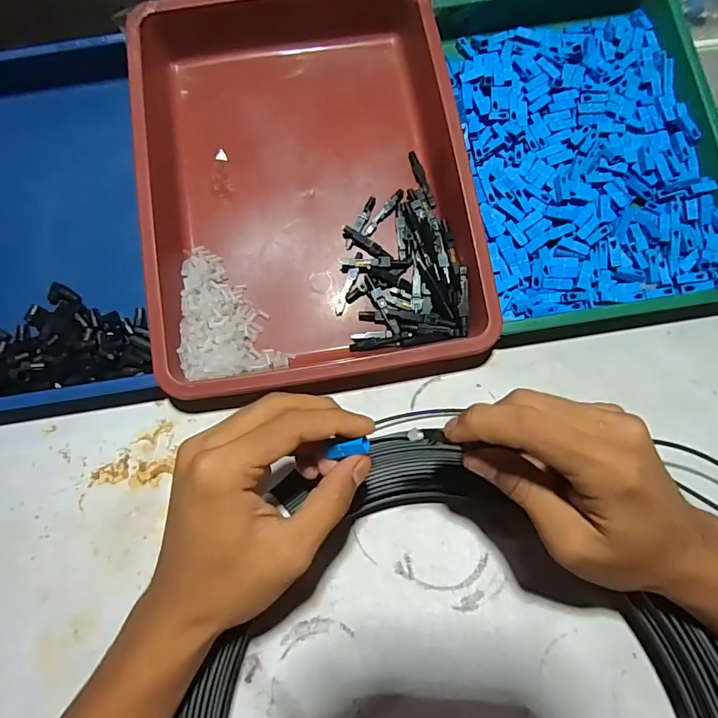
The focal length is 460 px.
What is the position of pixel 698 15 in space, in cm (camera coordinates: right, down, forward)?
(33.8, -34.4, 44.0)

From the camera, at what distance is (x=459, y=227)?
37.5 centimetres

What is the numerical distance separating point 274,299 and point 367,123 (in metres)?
0.190

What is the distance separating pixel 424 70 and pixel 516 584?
409mm

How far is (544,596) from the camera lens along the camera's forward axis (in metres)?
0.295

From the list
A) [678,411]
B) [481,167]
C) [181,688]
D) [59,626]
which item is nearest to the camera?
[181,688]

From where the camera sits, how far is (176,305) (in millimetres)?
365

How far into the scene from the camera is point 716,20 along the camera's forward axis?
0.449m

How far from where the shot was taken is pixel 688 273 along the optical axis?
1.268ft

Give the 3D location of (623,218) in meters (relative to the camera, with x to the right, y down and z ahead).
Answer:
(0.232, -0.125, 0.398)

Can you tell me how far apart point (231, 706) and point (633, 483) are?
248mm

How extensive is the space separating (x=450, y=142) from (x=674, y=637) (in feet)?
1.174

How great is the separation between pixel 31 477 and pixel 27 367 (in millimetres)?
88

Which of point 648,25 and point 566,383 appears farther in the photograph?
point 648,25

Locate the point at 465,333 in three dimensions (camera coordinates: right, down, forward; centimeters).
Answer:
(8.5, -2.2, 37.0)

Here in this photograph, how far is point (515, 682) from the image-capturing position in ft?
0.896

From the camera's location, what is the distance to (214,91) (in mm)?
418

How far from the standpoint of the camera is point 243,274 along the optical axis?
39.9 centimetres

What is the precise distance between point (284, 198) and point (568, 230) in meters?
0.253

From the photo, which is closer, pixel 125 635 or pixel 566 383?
pixel 125 635

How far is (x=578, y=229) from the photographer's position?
39.6 cm

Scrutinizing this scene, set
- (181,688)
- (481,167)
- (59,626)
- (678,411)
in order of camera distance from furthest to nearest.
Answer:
(481,167)
(678,411)
(59,626)
(181,688)

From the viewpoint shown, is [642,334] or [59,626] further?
[642,334]
